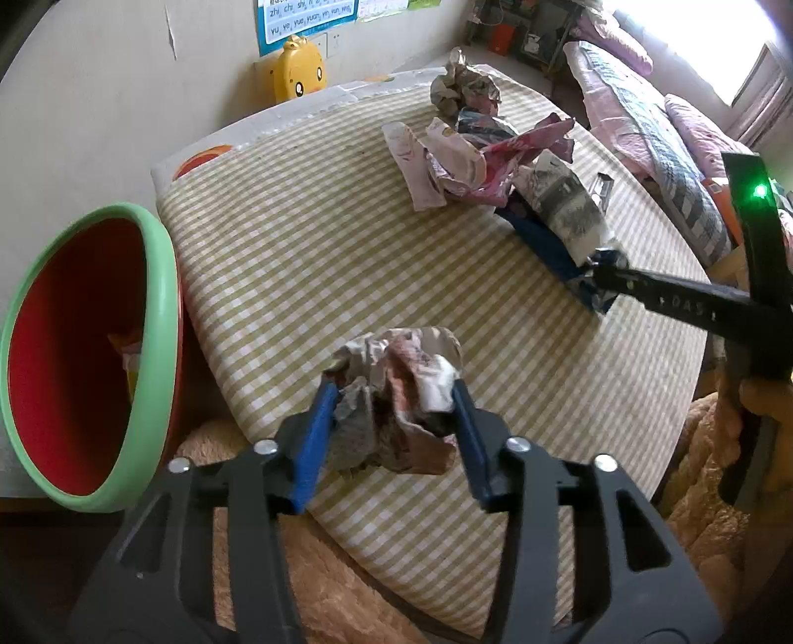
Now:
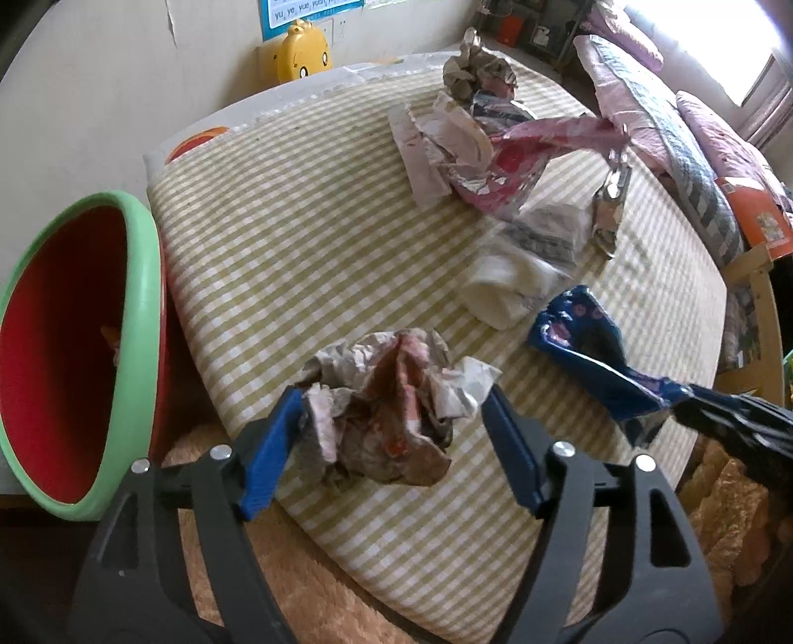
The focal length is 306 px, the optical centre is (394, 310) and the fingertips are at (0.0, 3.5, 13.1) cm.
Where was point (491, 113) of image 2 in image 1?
[475, 129]
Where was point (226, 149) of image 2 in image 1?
[230, 167]
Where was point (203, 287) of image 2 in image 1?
[215, 293]
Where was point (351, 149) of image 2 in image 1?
[346, 167]
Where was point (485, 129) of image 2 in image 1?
[471, 143]
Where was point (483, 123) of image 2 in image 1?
[468, 139]
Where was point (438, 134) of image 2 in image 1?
[431, 150]
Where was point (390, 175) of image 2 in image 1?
[382, 191]
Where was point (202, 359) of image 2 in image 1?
[214, 358]
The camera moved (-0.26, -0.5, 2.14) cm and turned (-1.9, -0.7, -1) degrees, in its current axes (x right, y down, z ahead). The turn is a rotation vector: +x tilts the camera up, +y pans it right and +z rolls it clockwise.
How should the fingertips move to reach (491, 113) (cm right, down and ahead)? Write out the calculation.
In image 1: (475, 129)
Lens distortion: too large to triangulate
Depth ≈ 21.3 cm
Right of the camera ≈ 8.3 cm
Down from the camera ≈ -17.0 cm
From the fingertips = (right, down, depth) - fingertips = (8.3, -17.0, 21.3) - (0.0, 3.5, 13.1) = (8.3, -20.5, 8.2) cm
Would closing now pinch that exact spot? no
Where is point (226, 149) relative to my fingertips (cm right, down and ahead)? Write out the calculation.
In image 1: (230, 167)
Lens distortion: too large to triangulate
Depth ≈ 19.4 cm
Right of the camera ≈ -13.6 cm
Down from the camera ≈ -13.0 cm
From the fingertips = (right, down, depth) - fingertips = (-13.6, -13.0, 19.4) - (0.0, 3.5, 13.1) = (-13.6, -16.5, 6.3) cm
Would closing now pinch that exact spot? no
